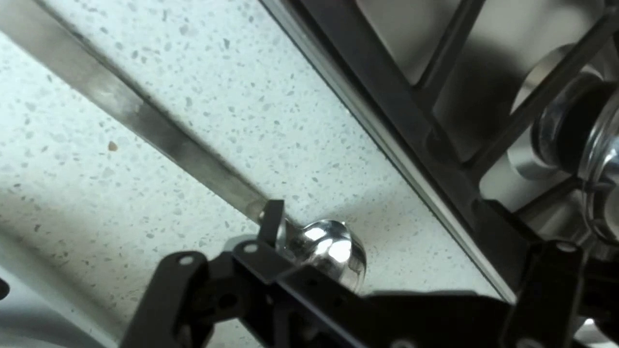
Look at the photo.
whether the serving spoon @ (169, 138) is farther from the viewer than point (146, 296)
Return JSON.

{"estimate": true}

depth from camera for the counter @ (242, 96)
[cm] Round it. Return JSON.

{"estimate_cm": 18}

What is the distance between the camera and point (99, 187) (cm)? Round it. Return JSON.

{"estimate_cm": 17}

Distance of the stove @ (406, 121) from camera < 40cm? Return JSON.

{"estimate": true}

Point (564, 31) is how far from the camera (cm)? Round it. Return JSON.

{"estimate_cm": 30}

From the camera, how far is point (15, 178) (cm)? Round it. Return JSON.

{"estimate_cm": 16}

